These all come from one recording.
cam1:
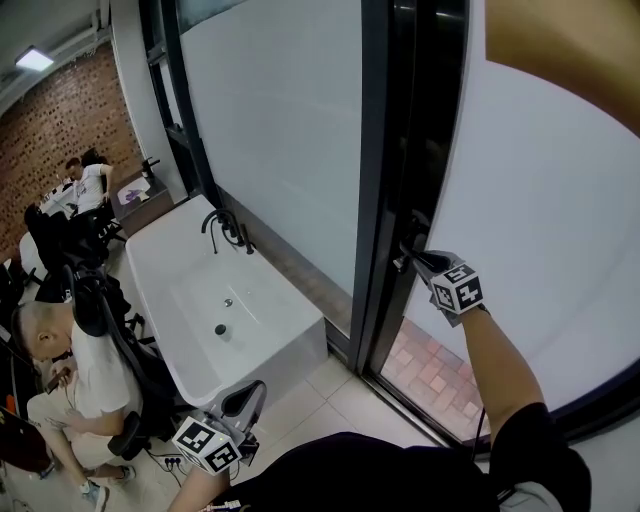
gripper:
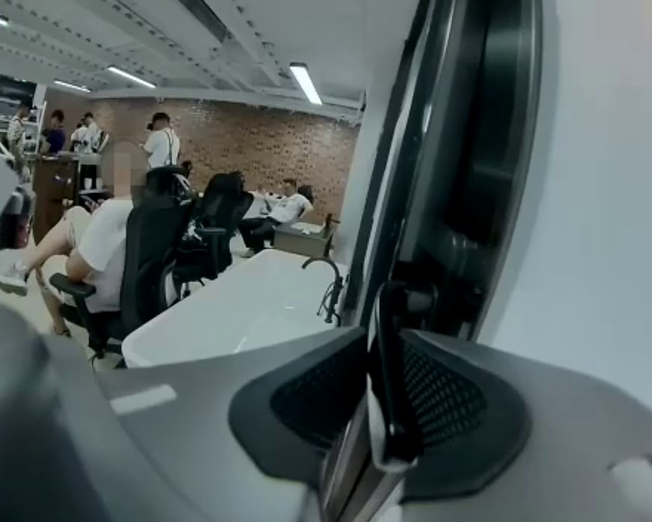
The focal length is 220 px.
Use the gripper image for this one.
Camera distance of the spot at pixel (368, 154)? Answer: 2.70 metres
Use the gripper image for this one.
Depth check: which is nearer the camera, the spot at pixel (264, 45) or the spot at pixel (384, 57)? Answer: The spot at pixel (384, 57)
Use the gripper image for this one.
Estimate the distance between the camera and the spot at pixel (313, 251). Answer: 2.11 metres
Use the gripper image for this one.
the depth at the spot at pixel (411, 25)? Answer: 1.09 metres
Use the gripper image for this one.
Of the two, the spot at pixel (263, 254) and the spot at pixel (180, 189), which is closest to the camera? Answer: The spot at pixel (180, 189)
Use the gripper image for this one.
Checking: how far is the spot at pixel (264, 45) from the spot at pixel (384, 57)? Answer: 1.74 metres
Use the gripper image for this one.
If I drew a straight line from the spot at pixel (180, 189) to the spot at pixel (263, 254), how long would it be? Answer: 1.05 metres
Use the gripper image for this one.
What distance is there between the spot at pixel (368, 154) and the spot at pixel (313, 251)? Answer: 1.57 metres
